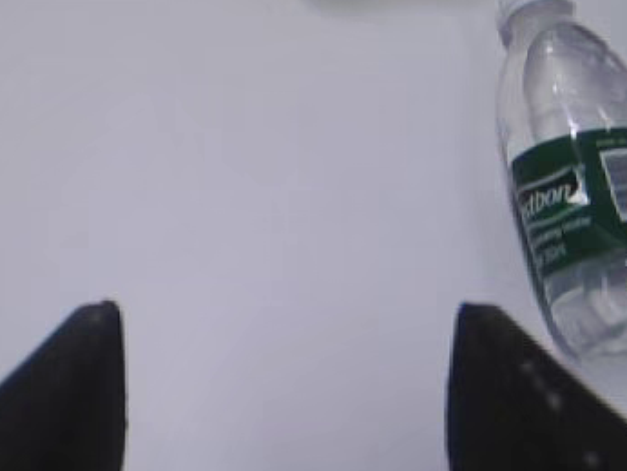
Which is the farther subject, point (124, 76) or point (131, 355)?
point (124, 76)

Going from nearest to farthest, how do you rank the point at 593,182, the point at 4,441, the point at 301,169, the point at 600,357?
the point at 4,441
the point at 593,182
the point at 600,357
the point at 301,169

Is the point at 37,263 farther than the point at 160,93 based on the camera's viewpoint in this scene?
No

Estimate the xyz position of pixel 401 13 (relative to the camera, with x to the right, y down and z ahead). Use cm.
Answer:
(4.5, -11.2, 44.4)

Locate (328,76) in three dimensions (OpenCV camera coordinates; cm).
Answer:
(0.8, -7.7, 42.8)

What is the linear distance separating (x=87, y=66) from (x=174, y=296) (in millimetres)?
131

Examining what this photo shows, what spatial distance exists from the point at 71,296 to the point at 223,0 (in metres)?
0.17

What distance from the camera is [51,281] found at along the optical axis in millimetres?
384

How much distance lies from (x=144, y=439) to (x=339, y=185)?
13.6 cm

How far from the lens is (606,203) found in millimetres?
342

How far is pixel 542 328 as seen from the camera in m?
0.38

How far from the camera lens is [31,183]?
0.40m

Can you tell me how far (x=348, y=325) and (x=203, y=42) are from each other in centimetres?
16.1

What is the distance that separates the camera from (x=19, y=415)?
0.09 m

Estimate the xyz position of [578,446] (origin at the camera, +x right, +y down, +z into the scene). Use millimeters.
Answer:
(24, 19, 86)

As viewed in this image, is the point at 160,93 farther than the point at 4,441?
Yes

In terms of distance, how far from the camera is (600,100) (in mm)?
363

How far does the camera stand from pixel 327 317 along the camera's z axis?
37.8cm

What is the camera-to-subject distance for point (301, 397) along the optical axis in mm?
365

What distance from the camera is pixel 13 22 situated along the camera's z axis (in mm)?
441

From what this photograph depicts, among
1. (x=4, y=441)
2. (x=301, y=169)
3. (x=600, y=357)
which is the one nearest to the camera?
(x=4, y=441)

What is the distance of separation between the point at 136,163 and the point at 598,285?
20.4 centimetres

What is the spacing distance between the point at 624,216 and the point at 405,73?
0.13 m
